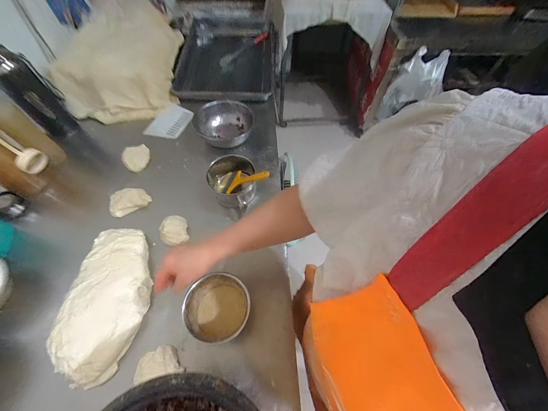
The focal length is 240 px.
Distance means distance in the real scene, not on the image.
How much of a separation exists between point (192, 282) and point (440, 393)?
1.273 ft

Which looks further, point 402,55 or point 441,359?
point 402,55

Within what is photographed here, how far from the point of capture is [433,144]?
6.99 inches

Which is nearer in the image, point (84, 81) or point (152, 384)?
point (152, 384)

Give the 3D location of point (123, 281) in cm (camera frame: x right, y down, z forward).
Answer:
(-33.6, 17.1, 52.7)

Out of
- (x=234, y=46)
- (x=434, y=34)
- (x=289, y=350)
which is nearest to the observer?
(x=289, y=350)

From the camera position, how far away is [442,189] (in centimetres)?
17.2

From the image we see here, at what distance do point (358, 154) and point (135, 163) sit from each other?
69.3 centimetres

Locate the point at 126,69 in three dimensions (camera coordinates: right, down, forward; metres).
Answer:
(-0.471, -0.436, 0.752)

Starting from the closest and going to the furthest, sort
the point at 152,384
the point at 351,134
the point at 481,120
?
the point at 481,120 < the point at 152,384 < the point at 351,134

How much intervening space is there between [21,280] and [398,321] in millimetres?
880

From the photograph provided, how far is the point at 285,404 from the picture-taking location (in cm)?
45.8

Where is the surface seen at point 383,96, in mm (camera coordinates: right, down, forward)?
(619, -617, 1328)

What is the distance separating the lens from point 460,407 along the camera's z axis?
15.6 centimetres

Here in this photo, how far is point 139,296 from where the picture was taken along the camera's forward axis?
20.59 inches

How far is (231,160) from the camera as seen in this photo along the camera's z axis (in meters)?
0.731

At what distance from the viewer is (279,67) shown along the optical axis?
1.391 m

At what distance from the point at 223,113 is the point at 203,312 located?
0.610 metres

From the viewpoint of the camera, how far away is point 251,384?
47.4cm

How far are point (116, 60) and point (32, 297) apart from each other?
733mm

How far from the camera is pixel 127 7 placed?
0.867m

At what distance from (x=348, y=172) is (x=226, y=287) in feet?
1.379

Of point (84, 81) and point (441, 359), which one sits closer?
point (441, 359)
